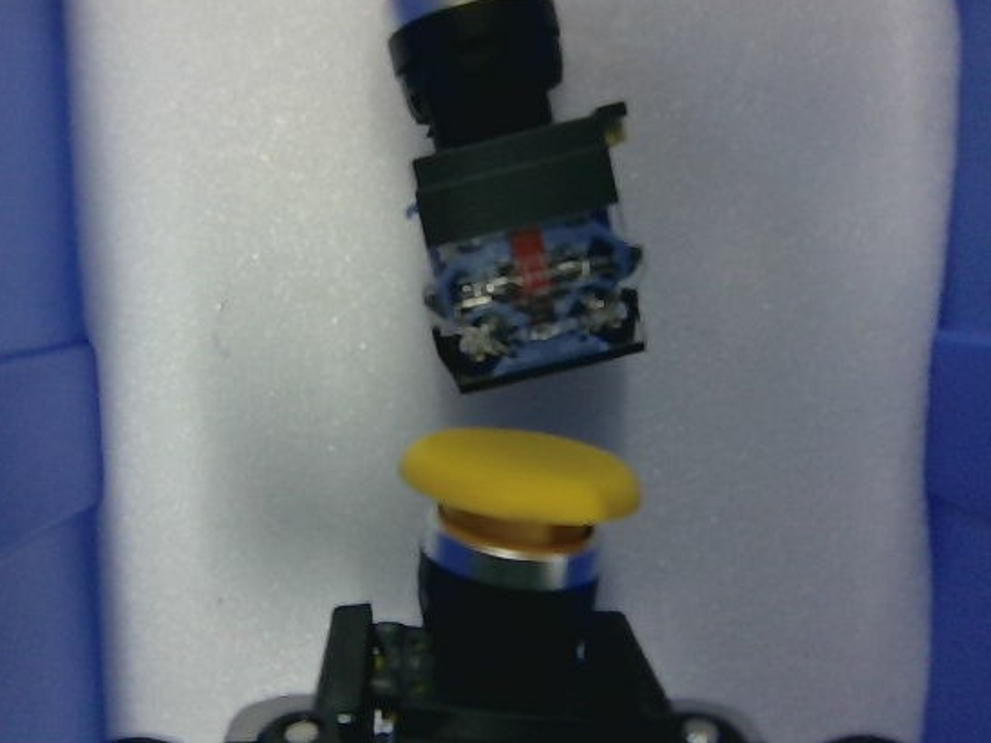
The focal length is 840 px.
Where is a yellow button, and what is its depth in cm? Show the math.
Position in the image: (490, 472)
Edges: (402, 462), (639, 489)
Apparent size = sqrt((639 - 402)^2 + (489 - 462)^2) = 239 px
Actual size ≈ 3.9 cm
Depth = focal length * actual size / apparent size = 840 * 3.9 / 239 = 13.7 cm
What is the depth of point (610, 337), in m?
0.141
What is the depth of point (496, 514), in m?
0.127
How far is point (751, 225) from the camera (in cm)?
16.6
